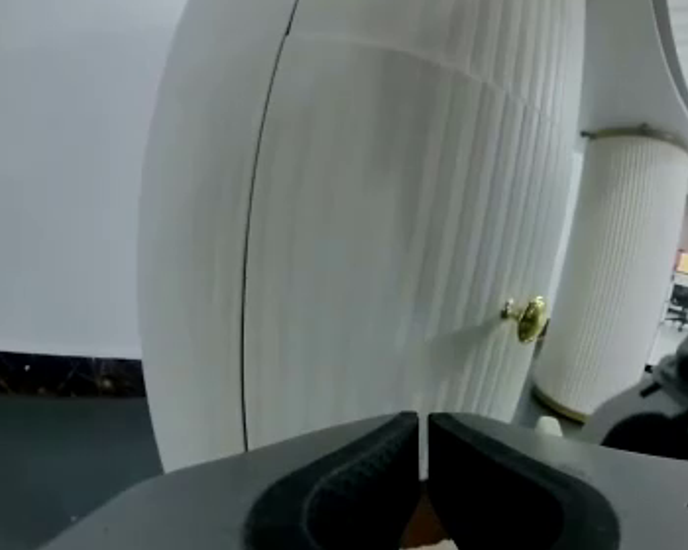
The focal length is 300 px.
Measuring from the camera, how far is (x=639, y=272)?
0.449 meters

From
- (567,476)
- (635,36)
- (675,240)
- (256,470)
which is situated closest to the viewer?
(567,476)

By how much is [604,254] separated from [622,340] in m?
0.211

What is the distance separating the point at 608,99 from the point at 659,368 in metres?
0.579

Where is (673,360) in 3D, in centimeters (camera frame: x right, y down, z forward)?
(19.0, 5.4, 10.5)

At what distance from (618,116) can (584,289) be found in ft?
1.348

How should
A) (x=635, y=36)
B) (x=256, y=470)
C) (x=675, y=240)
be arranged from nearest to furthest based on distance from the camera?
(x=256, y=470) < (x=635, y=36) < (x=675, y=240)

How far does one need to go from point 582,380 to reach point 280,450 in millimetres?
766

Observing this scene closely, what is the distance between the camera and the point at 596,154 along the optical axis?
52.2 cm

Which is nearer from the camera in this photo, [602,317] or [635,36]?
[635,36]

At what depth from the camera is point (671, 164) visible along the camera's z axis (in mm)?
381

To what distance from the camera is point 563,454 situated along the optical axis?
0.060 metres

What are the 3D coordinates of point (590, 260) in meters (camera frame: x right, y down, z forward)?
(0.568, -0.034, 0.539)

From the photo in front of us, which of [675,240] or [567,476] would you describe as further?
[675,240]

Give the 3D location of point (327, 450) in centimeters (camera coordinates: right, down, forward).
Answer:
(-0.7, 5.1, 8.1)

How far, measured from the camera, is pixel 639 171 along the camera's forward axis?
426 millimetres

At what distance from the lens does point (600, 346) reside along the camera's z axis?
514 millimetres

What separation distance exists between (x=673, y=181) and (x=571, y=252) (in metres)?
0.305

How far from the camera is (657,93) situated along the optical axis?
284mm

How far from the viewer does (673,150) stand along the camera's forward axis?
1.222 ft

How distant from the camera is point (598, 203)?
20.48 inches

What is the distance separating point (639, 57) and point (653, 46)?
4.3 cm
